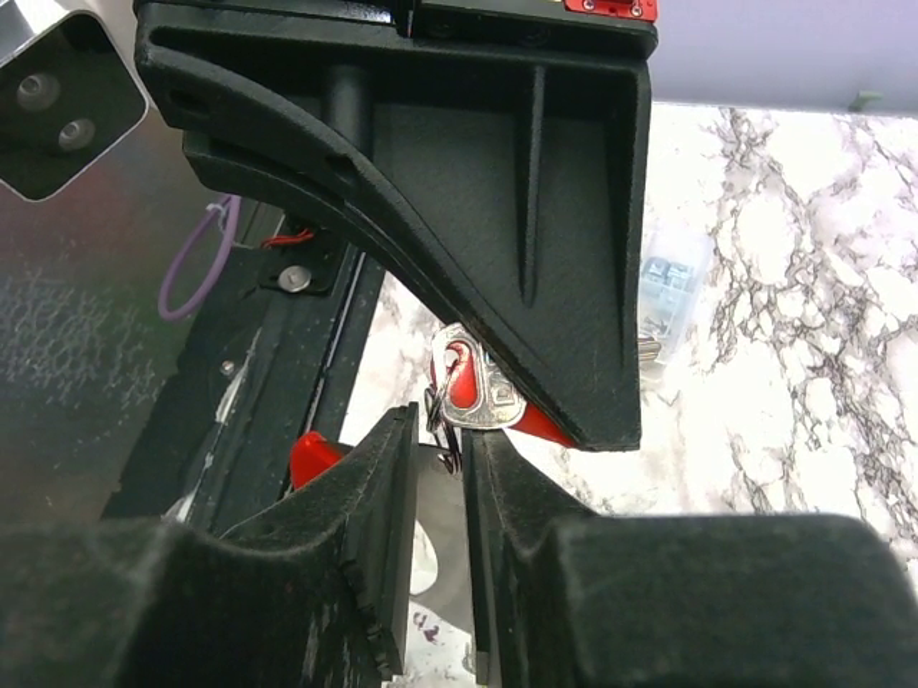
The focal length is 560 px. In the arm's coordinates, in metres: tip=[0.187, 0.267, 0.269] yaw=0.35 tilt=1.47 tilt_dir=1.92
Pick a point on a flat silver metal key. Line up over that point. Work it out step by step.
Flat silver metal key: at (476, 394)
Where the gripper would land: (441, 421)
Offset right in the picture ~ 0.009 m
Offset up in the picture ~ -0.008 m (as if seen from straight overhead; perspective puts the point's pixel above the landing spot)
Picture right, in the arm's axes = (cos(yaw), sin(yaw)) = (cos(0.35), sin(0.35)) = (0.939, 0.343)
Picture up, in the arm's axes = (-sin(yaw), cos(yaw)) = (-0.343, 0.939)
Move = offset right * picture right + offset up * picture up = 0.009 * (0.939, 0.343) + (-0.008) * (-0.343, 0.939) = (0.011, -0.004) m
Target = tip + move = (0.187, 0.267) + (0.011, -0.004) = (0.198, 0.263) m
Distance to move = sqrt(0.011**2 + (-0.004)**2) = 0.012 m
Already lined up (within 0.02 m)? 0.012 < 0.02, so yes
